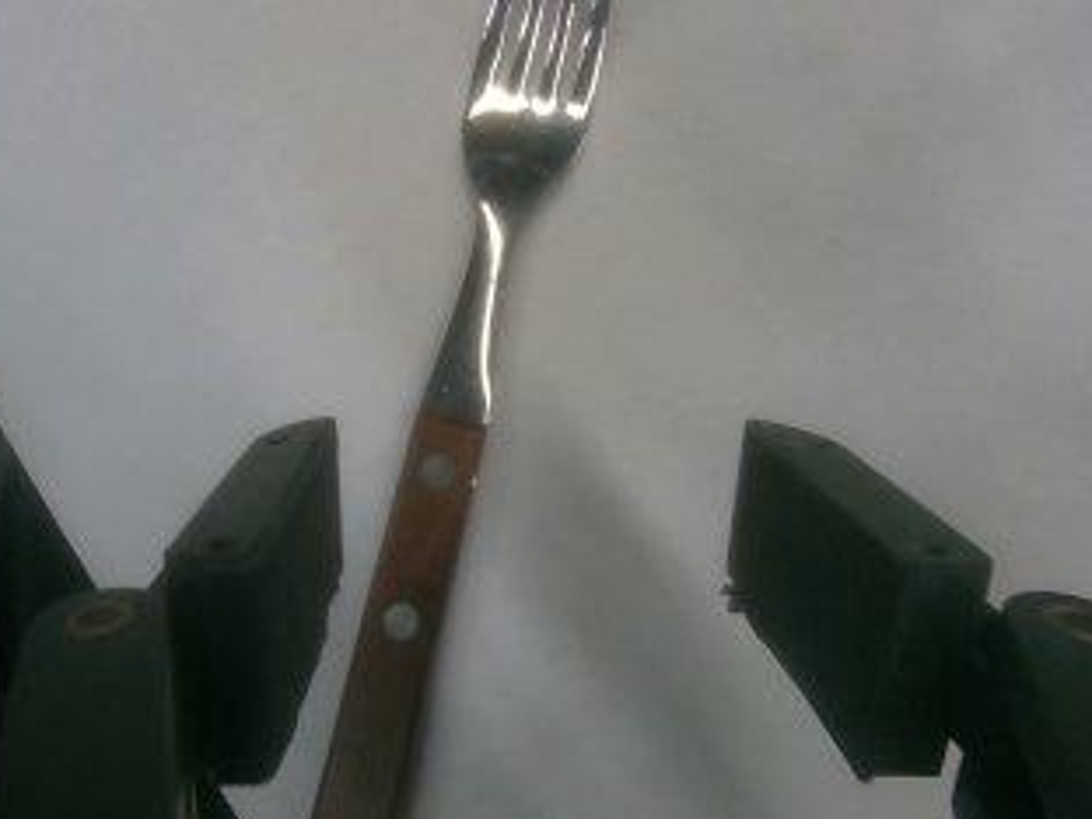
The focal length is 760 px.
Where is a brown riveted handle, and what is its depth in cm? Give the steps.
Position in the image: (369, 764)
Edge pixels: (360, 622), (435, 641)
Apparent span = sqrt((435 - 360)^2 + (641 - 622)^2) = 77 px
Physical span ≈ 1.4 cm
Distance = focal length * physical span / apparent span = 760 * 1.4 / 77 = 13.8 cm
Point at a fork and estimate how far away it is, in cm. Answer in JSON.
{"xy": [533, 82], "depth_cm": 15.1}
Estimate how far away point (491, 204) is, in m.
0.149
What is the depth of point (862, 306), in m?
0.144
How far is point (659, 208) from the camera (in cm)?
14.8
